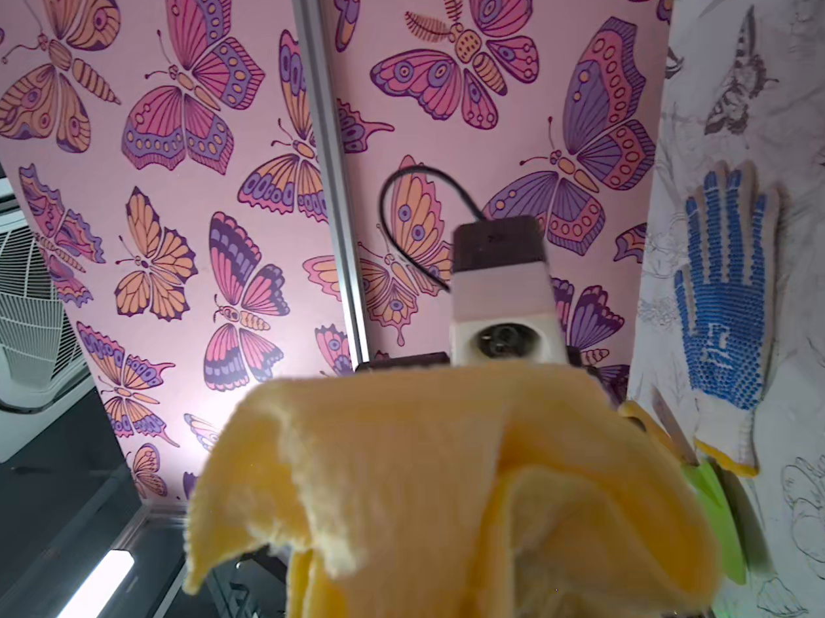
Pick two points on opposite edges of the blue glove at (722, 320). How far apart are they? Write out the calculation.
Actual size ≈ 21.1 cm
Edge pixels: (716, 459), (729, 174)
Size in the image = √((729 − 716)² + (459 − 174)²) = 285 px
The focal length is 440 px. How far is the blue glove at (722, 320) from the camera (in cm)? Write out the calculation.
Distance = focal length × actual size / size in the image = 440 × 21.1 / 285 = 32.6 cm
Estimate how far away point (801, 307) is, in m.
0.273
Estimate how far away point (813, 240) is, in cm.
26.2
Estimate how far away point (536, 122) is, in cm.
55.9
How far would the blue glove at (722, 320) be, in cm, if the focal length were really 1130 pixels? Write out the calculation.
Distance = focal length × actual size / size in the image = 1130 × 21.1 / 285 = 83.7 cm
